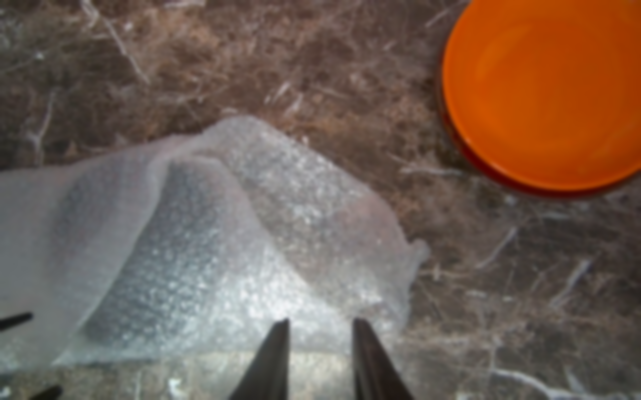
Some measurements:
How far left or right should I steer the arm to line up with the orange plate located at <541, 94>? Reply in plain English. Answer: 16.4 cm right to line up with the orange plate located at <541, 94>.
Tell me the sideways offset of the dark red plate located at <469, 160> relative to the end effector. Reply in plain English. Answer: Around 10.7 cm right.
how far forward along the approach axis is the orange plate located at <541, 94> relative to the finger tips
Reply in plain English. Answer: That'd be 12.1 cm.
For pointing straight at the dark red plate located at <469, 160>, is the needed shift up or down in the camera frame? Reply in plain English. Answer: Shift up, then it points at the dark red plate located at <469, 160>.
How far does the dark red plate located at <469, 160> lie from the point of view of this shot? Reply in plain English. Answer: Depth: 16.0 cm.
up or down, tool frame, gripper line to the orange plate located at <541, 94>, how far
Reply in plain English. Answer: You need 8.2 cm up.
